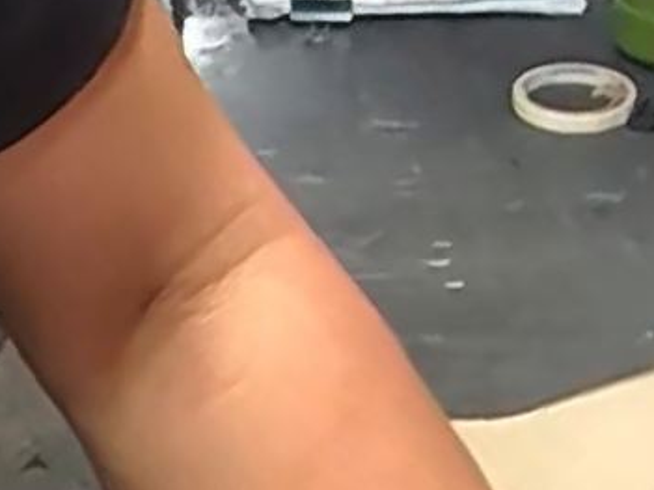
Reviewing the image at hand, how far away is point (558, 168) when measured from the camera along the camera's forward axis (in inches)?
32.44

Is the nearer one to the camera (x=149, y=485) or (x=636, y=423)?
(x=149, y=485)

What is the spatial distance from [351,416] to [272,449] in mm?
20

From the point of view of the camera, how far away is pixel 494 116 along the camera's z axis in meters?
0.908

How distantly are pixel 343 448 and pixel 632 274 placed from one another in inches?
18.10

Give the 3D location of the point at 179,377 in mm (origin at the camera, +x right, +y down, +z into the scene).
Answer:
(-35, 31, 303)

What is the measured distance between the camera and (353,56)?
1031 millimetres

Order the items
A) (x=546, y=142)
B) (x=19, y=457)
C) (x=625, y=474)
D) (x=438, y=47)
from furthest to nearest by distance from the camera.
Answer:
(x=19, y=457) → (x=438, y=47) → (x=546, y=142) → (x=625, y=474)

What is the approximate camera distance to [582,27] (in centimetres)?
97.8

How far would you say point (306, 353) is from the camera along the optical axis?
0.303 meters

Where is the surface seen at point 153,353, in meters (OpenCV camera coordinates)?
(-0.041, 0.026, 0.306)

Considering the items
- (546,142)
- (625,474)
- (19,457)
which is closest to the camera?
(625,474)

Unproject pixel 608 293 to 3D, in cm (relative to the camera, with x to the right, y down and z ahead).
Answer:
(15.6, 2.7, 69.4)

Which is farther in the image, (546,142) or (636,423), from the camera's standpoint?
(546,142)

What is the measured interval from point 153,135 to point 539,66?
0.680 m

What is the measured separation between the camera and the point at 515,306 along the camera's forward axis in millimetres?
675

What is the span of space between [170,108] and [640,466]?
13.07 inches

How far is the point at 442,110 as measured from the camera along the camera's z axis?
2.978 ft

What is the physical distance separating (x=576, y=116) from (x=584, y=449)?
0.347m

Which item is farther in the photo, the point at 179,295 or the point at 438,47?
the point at 438,47

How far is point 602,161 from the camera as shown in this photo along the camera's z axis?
2.689 ft

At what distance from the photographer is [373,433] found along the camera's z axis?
297 millimetres

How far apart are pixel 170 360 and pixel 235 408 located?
2.0cm
